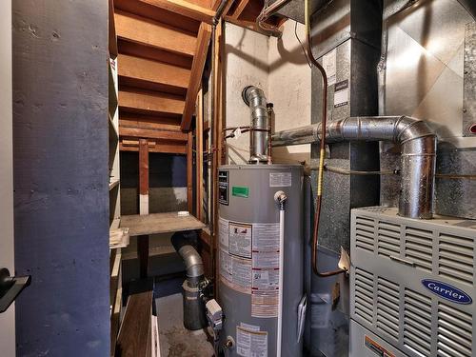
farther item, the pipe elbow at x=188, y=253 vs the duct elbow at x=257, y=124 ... the pipe elbow
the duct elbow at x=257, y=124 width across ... 0.1 m
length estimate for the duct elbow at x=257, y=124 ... 0.4 m
